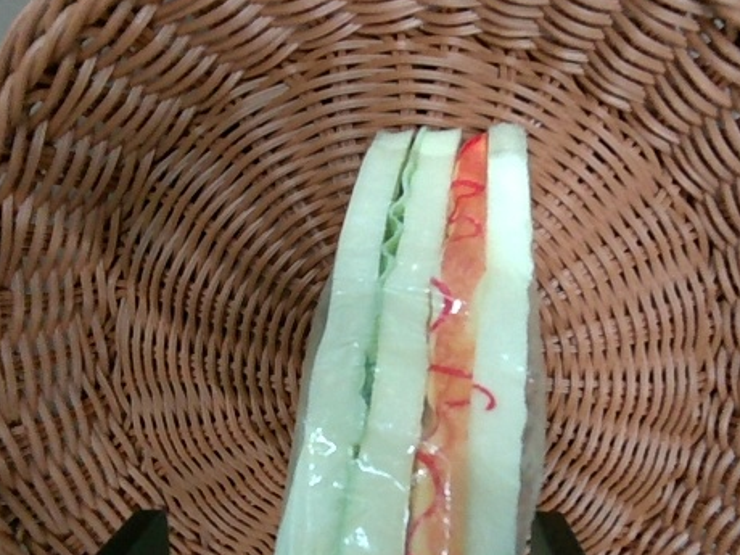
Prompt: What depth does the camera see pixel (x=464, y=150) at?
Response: 0.177m

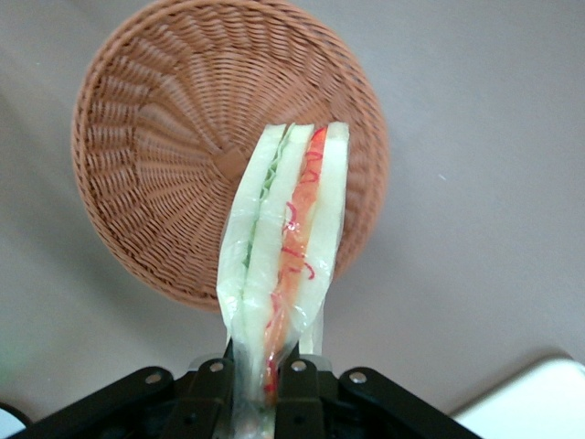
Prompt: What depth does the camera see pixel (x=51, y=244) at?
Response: 0.421m

